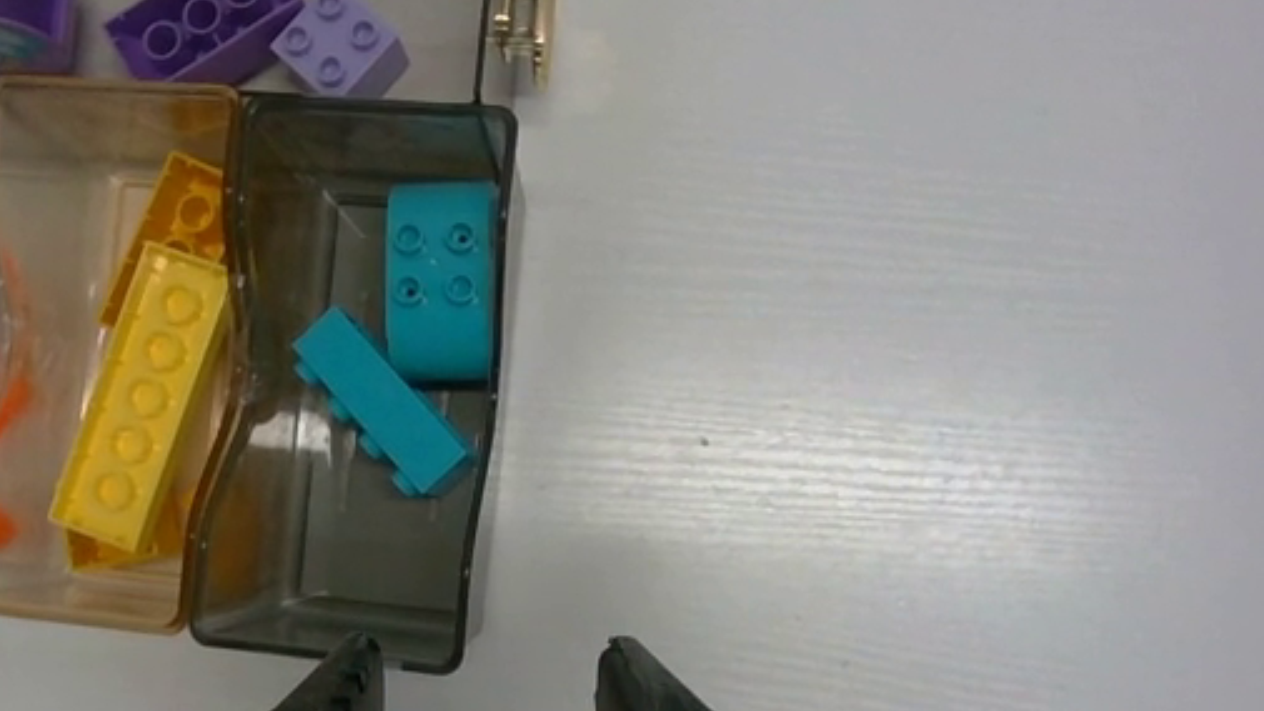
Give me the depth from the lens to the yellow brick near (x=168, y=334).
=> 30.6 cm
